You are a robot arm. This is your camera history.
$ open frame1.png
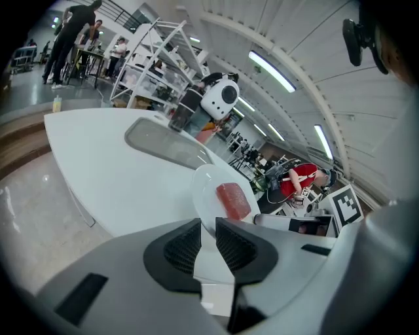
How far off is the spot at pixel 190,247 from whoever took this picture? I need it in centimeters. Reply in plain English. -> Approximately 8.3 centimetres.
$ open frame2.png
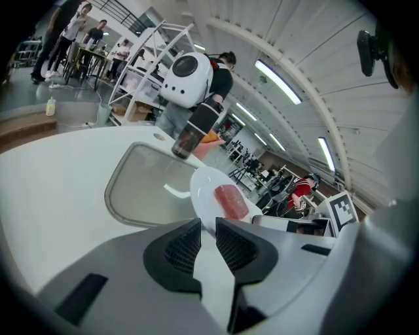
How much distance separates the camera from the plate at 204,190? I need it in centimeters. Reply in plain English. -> Its depth is about 15.1 centimetres.
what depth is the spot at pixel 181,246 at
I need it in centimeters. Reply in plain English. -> Around 7.0 centimetres.
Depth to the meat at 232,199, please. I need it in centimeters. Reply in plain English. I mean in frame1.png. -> About 15.6 centimetres from the camera.
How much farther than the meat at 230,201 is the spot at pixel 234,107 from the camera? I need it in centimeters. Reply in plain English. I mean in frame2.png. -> By about 423.9 centimetres.
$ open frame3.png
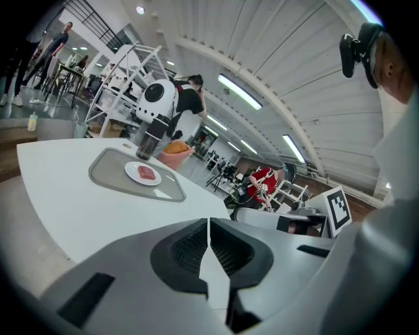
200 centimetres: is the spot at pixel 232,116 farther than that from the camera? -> yes
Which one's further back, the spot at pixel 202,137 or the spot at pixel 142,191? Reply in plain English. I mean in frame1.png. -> That would be the spot at pixel 202,137.
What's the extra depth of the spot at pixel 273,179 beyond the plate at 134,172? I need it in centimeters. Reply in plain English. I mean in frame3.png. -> 87.9 centimetres behind.
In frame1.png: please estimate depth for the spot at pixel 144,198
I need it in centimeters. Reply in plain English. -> The camera is 15.6 centimetres from the spot at pixel 144,198.
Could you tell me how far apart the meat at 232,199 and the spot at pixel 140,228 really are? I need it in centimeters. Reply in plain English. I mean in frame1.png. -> Close to 15.1 centimetres.
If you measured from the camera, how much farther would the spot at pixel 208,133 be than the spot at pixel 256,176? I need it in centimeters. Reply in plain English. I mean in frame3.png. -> Looks like 317.1 centimetres.
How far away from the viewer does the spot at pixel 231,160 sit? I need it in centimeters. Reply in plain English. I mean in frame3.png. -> Approximately 476.5 centimetres.
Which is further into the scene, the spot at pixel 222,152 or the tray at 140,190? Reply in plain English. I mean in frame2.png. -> The spot at pixel 222,152 sits farther back.
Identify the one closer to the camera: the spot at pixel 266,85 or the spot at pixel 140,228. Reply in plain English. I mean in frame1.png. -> Looks like the spot at pixel 140,228.
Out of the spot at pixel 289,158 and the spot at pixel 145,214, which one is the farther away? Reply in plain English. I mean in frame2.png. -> I'd go with the spot at pixel 289,158.
